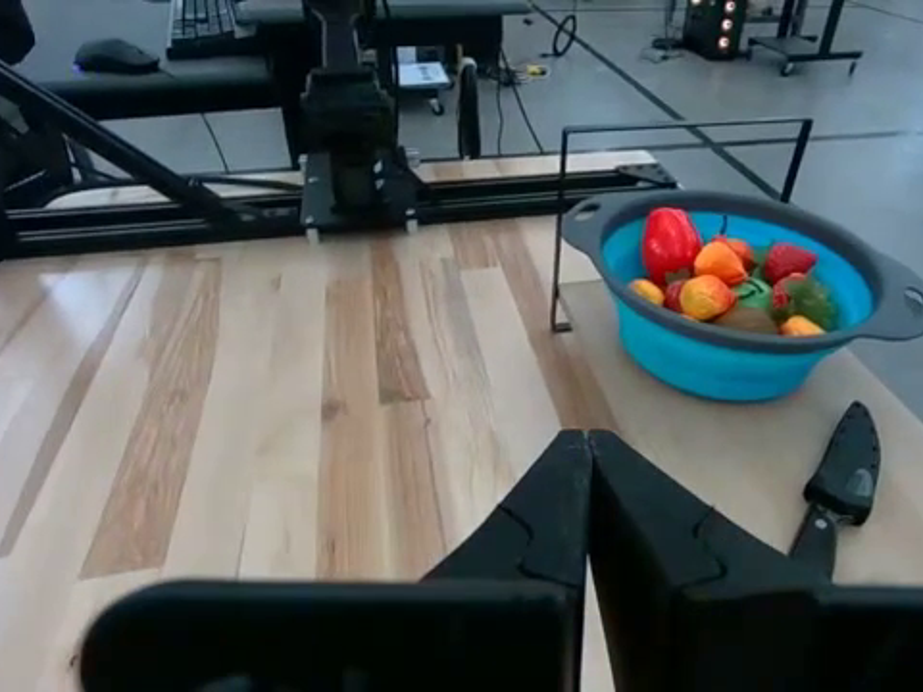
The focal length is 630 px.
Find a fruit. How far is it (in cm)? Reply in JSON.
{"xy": [670, 237], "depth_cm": 46.5}
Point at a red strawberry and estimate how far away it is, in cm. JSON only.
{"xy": [789, 260], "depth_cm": 45.5}
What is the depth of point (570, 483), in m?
0.082
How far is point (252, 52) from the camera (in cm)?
100.0
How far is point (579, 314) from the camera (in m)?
0.503
